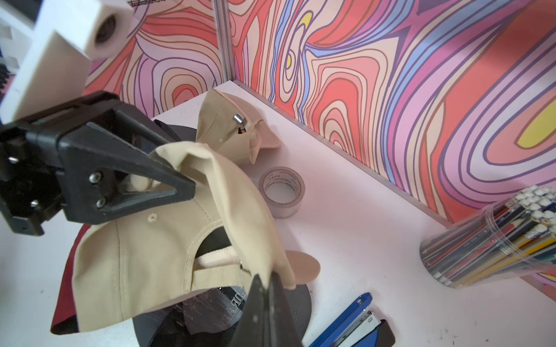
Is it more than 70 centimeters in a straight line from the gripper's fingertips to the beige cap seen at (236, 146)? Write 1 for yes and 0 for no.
0

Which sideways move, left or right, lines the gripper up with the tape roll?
Right

